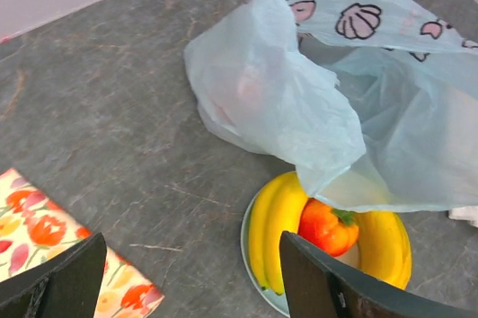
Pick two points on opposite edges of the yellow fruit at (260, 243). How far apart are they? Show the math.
Actual size ≈ 12.5 cm
Edges: (255, 277), (271, 180)
Size in pixels = √((271 - 255)² + (277 - 180)²) = 98 px
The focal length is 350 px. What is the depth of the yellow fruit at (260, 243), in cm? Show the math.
Depth = focal length · actual size / size in pixels = 350 · 12.5 / 98 = 44.6 cm
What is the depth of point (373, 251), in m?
0.422
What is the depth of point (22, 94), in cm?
50.5
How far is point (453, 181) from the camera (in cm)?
40.9
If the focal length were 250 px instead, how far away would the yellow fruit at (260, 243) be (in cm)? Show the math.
Depth = focal length · actual size / size in pixels = 250 · 12.5 / 98 = 31.9 cm
